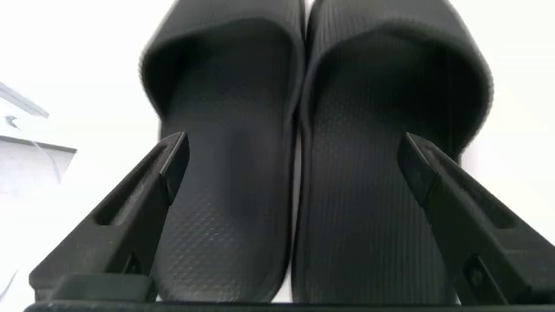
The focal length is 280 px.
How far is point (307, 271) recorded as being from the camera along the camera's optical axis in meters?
0.16

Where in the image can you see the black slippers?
(225,199)

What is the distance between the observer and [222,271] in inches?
6.26

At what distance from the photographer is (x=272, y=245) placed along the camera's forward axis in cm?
16.5

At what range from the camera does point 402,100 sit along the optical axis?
0.595 ft

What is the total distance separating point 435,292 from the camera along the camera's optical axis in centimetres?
14.5

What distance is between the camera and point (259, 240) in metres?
0.17

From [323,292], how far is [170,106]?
0.15 m

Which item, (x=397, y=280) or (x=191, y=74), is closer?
(x=397, y=280)

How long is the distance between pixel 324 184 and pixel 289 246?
0.140 ft

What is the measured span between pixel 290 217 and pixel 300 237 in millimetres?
14

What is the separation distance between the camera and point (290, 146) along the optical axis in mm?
183

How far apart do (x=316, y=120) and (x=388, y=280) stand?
0.329 feet

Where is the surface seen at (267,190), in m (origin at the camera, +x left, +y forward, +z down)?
(0.005, 0.174, 0.022)

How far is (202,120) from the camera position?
0.630ft

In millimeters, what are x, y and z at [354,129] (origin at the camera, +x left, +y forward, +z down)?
(-50, 180, -16)
